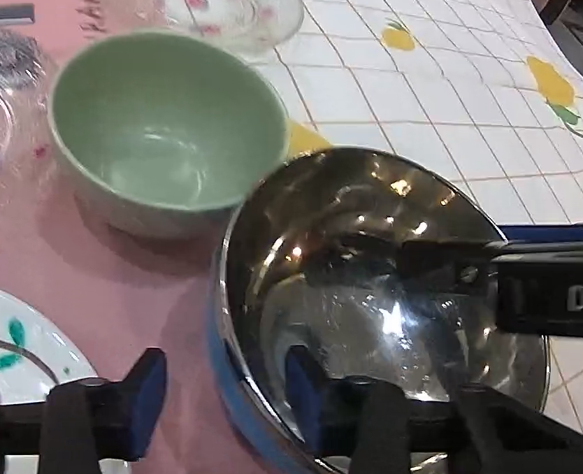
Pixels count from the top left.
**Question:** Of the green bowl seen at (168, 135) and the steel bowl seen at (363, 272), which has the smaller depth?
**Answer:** The steel bowl

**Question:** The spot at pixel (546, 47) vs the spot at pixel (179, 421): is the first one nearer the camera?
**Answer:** No

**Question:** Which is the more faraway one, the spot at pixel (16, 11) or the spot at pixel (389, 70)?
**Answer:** The spot at pixel (389, 70)

